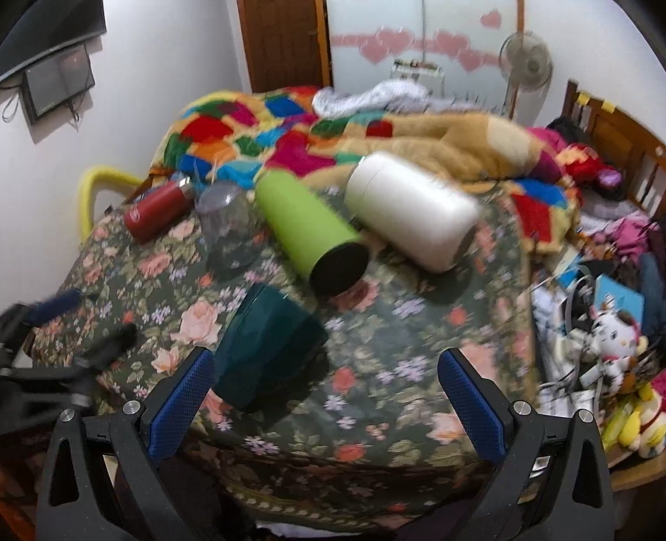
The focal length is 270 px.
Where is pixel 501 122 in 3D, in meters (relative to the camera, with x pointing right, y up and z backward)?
(0.428, 0.373, -0.493)

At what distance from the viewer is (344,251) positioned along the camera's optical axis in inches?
8.86

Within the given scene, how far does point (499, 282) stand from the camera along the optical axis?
1.025 ft

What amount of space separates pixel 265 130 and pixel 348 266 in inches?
30.03

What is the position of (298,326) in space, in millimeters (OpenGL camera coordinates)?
(-23, -38, -176)

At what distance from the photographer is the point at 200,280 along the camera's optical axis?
286mm

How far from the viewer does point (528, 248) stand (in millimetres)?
438

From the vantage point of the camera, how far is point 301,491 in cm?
24.6

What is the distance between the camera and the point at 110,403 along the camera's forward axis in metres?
0.21

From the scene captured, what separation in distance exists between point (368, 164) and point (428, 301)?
0.502 ft

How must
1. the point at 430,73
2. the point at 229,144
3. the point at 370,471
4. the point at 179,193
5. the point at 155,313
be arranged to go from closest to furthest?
the point at 370,471, the point at 155,313, the point at 179,193, the point at 229,144, the point at 430,73

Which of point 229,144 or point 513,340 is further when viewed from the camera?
point 229,144

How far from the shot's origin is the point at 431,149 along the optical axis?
1.819 feet

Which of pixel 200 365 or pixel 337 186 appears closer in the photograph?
pixel 200 365

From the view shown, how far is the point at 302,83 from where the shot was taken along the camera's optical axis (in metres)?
2.20

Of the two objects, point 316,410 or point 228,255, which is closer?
point 316,410

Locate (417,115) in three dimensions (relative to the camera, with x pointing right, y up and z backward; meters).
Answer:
(0.242, 0.441, -0.639)

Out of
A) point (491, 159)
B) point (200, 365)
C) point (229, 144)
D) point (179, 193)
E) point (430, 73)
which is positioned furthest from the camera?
point (430, 73)

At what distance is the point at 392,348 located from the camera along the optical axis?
0.22 metres

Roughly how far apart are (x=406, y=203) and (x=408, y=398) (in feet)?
0.56

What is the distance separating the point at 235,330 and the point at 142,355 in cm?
16.1

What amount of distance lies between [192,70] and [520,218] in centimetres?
231.5

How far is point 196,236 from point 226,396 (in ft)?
0.83
